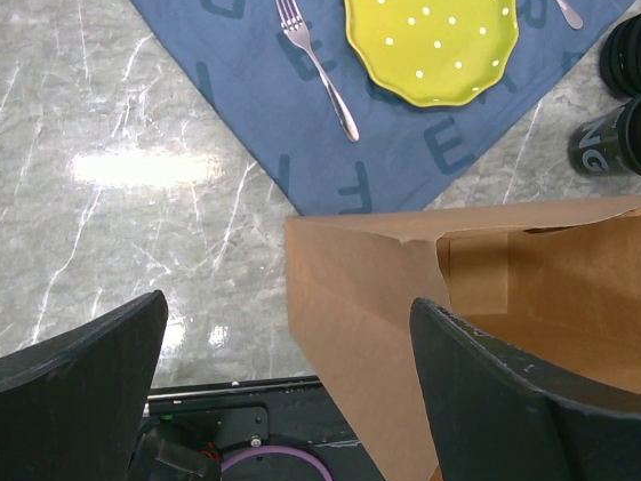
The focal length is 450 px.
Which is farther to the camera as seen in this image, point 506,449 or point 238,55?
point 238,55

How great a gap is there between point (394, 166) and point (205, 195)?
0.20 metres

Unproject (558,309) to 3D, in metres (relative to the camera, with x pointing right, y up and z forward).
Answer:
(0.232, -0.067, 0.441)

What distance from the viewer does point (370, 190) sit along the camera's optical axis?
1.569 ft

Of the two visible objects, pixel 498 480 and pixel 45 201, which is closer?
pixel 498 480

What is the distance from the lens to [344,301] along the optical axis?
0.29 m

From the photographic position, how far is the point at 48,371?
80 mm

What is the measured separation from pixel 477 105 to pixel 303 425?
0.40m

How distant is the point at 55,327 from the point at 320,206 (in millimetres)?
286

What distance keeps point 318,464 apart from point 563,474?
44.5 centimetres

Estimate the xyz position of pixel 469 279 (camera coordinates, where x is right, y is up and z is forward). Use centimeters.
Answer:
(16.7, -4.4, 51.0)

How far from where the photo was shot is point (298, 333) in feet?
1.37

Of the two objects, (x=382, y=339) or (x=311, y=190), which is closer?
(x=382, y=339)

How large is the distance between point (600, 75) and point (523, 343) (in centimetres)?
35.7

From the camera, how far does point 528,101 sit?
0.52 metres

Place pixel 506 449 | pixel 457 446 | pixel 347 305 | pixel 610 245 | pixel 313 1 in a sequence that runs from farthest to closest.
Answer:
pixel 313 1 > pixel 610 245 > pixel 347 305 > pixel 457 446 > pixel 506 449

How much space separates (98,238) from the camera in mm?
424

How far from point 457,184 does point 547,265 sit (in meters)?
0.13

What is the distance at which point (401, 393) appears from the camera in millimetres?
217

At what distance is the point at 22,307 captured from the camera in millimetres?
410

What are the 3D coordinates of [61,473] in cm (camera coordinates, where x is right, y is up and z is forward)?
(-5.1, -4.6, 8.4)

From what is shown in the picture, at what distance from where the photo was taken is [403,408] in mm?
214

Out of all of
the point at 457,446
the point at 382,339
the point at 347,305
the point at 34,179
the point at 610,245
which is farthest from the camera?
the point at 34,179
